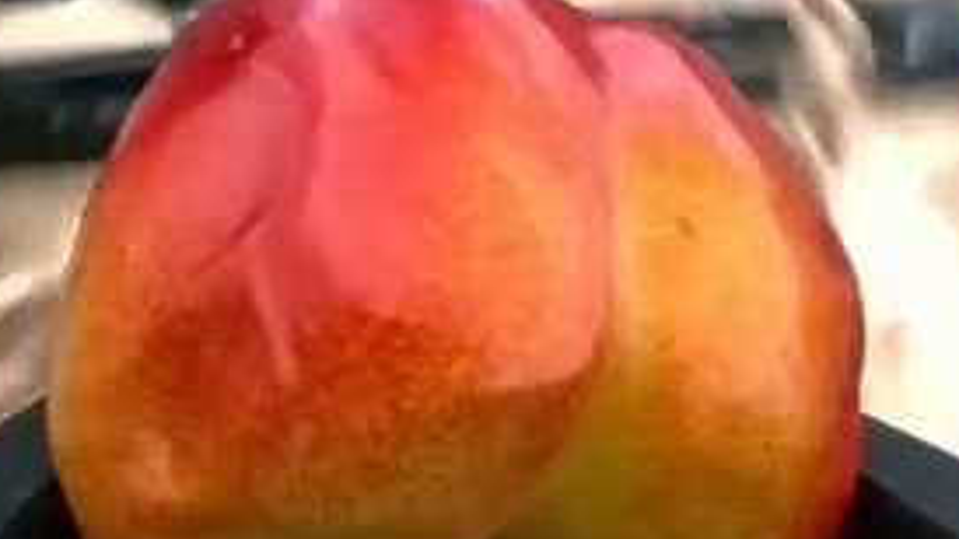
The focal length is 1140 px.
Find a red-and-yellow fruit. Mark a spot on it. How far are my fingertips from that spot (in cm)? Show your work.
Where the fingertips would meet: at (445, 405), depth ≈ 10.9 cm
Red-and-yellow fruit: at (463, 344), depth ≈ 7.2 cm
Ahead = object depth − fingertip depth = 7.2 − 10.9 = -3.7 cm
Right of the fingertips ≈ -0.2 cm
Down from the fingertips ≈ -1.0 cm
Total distance = √(ahead² + right² + down²) = √((-3.7)² + (-0.2)² + (-1.0)²) = 3.8 cm
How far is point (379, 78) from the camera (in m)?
0.077
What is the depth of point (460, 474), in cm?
7.2
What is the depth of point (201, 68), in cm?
8.5
